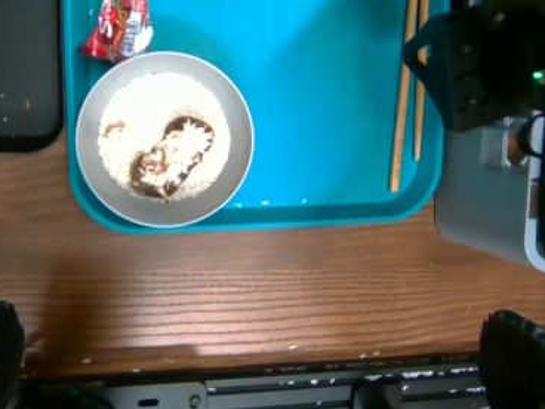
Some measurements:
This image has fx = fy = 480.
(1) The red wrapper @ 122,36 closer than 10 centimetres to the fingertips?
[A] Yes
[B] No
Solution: [B] No
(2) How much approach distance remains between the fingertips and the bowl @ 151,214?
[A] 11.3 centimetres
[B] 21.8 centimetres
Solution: [B] 21.8 centimetres
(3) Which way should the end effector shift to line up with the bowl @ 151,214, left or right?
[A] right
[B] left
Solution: [B] left
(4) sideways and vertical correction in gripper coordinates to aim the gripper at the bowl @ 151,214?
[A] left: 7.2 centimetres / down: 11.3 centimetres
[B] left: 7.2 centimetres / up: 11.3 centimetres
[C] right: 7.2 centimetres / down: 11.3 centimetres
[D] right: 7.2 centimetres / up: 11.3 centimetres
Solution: [A] left: 7.2 centimetres / down: 11.3 centimetres
